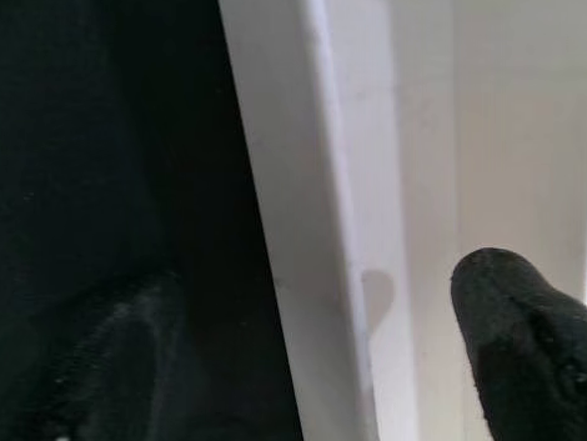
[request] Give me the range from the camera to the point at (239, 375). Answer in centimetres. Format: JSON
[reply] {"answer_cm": 12.6}
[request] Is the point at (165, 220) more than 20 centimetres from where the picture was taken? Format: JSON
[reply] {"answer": false}
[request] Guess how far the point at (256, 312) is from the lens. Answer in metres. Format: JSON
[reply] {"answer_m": 0.123}
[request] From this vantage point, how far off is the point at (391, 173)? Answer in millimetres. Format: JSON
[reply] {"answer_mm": 143}
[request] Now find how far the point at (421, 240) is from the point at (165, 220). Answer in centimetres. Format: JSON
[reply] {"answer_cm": 8.0}
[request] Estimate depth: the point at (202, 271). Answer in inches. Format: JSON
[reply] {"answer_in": 4.5}
